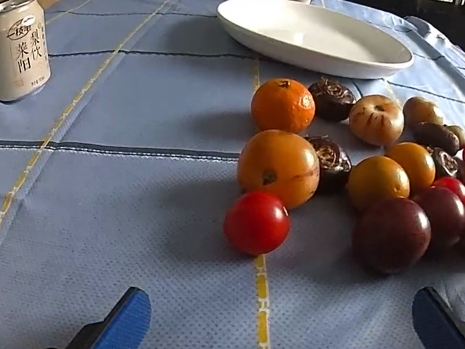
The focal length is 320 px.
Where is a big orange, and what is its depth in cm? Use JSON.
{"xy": [280, 163], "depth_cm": 15.9}
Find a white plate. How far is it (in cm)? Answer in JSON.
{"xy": [317, 39], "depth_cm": 40.3}
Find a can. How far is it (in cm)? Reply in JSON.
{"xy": [21, 69], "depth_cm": 19.1}
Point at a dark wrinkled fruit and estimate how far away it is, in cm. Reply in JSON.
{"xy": [335, 163], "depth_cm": 19.2}
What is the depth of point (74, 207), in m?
0.152
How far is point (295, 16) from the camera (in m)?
0.436
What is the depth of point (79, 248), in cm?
13.6
